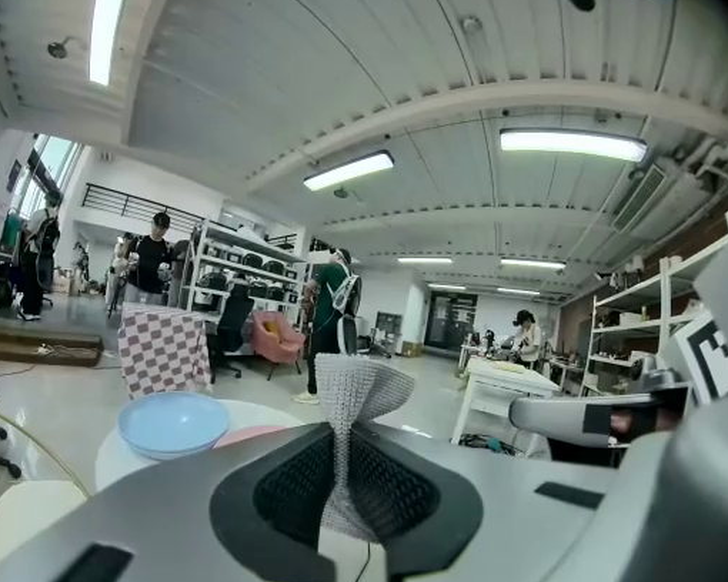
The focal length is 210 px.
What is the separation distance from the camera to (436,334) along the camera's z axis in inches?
251.08

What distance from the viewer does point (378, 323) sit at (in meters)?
6.01

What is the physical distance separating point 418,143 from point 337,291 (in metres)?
1.75

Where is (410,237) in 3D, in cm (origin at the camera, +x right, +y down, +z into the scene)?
(93.4, -107.7, 432.8)

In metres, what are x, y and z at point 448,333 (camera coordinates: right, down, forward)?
(2.532, 1.207, 6.202)

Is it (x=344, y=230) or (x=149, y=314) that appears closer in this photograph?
(x=149, y=314)

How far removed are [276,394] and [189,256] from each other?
7.286 ft

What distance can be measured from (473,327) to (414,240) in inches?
130.77

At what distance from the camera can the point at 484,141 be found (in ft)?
5.96

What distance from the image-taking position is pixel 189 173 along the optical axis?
2.24 metres

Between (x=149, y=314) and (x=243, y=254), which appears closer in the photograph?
(x=149, y=314)

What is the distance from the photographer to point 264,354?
240.9 centimetres

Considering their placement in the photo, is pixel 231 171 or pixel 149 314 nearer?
pixel 149 314

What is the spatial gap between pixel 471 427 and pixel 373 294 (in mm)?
4536

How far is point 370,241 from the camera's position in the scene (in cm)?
483.3

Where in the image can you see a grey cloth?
[356,392]

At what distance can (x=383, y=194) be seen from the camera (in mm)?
3082

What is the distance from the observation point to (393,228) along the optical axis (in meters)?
4.08
